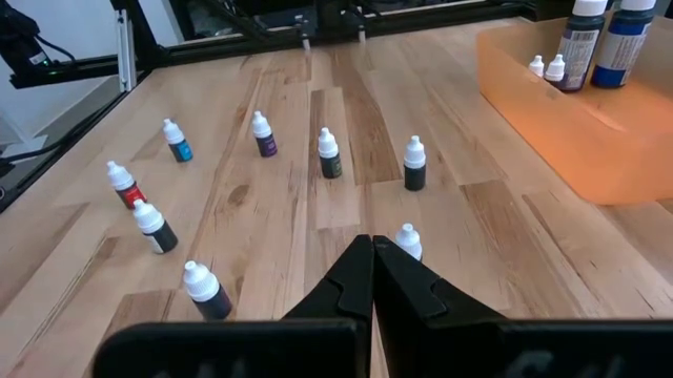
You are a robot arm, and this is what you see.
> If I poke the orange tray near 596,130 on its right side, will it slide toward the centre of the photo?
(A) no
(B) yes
(B) yes
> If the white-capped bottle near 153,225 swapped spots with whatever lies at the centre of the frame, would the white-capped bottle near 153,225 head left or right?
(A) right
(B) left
(A) right
